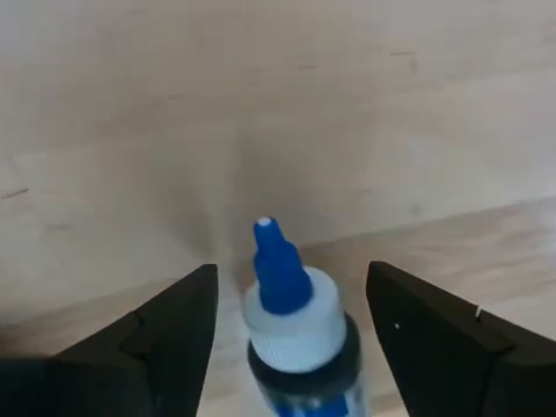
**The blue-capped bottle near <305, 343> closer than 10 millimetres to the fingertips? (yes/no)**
no

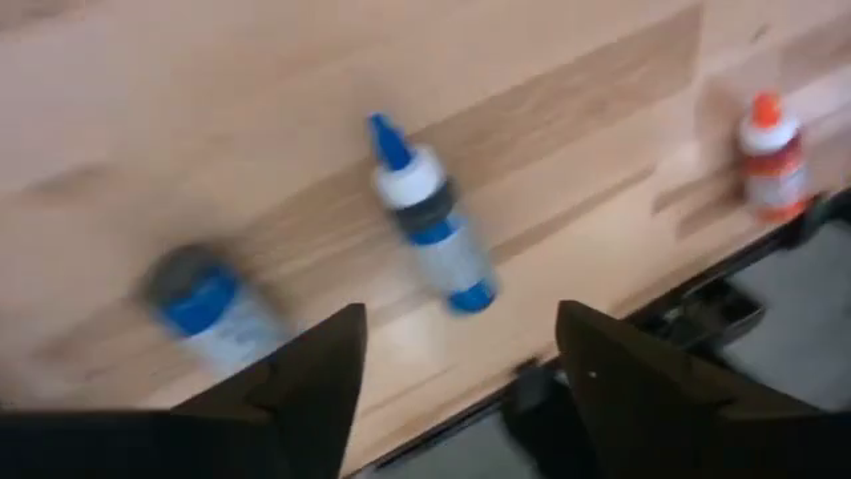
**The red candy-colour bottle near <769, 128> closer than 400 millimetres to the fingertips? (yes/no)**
yes

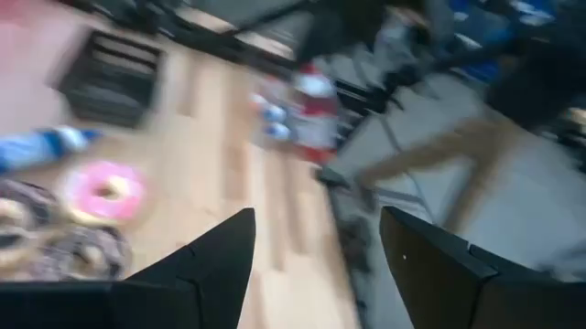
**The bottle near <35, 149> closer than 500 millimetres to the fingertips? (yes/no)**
yes

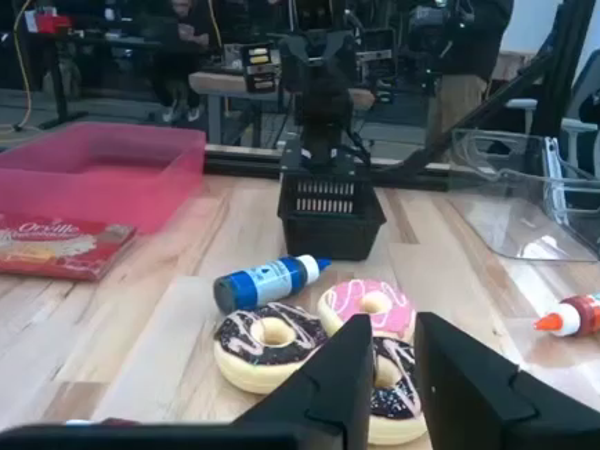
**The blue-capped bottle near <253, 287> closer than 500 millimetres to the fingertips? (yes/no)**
yes

